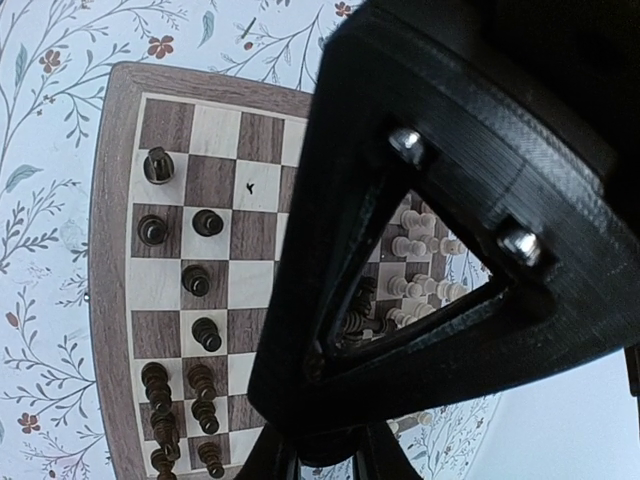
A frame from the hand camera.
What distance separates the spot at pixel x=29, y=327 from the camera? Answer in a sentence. From the viewpoint of this photo, the spot at pixel x=29, y=327 is 6.2 in away.
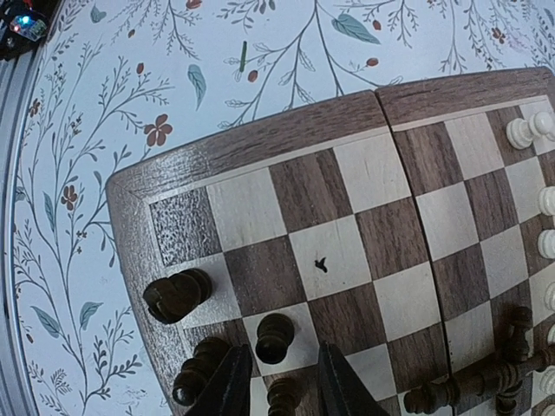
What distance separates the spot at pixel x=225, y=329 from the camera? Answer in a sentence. From the viewpoint of this photo, the spot at pixel x=225, y=329 is 4.9 in away.
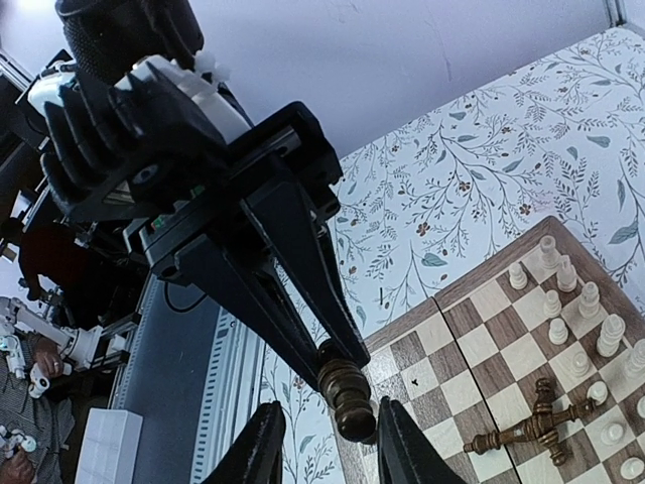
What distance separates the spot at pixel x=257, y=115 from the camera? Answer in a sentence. From the viewpoint of this photo, the spot at pixel x=257, y=115 is 24.7 in away.
